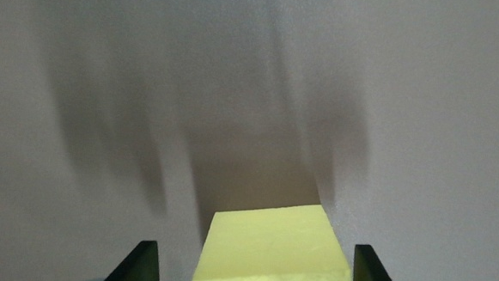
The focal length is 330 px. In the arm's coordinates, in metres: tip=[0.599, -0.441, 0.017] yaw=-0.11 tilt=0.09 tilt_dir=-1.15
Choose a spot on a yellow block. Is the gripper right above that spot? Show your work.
Yellow block: pixel (271, 277)
Spot straight below the gripper: (256, 261)
Gap right in the picture ≈ 0.006 m
Gap up in the picture ≈ 0.017 m (measured in the arm's xy plane; from this camera angle, the point appears below the landing spot)
Picture right, in the arm's axes = (cos(yaw), sin(yaw)) = (cos(-0.11), sin(-0.11)) = (0.994, -0.110)
Picture up, in the arm's axes = (-sin(yaw), cos(yaw)) = (0.110, 0.994)
Move = gap right · picture right + gap up · picture up = 0.006 · (0.994, -0.110) + 0.017 · (0.110, 0.994) = (0.008, 0.016) m
New position = tip + move = (0.599, -0.441) + (0.008, 0.016) = (0.607, -0.425) m
Distance to move = √(0.008² + 0.016²) = 0.018 m
Lined up (within 0.02 m)? 0.018 < 0.02, so yes
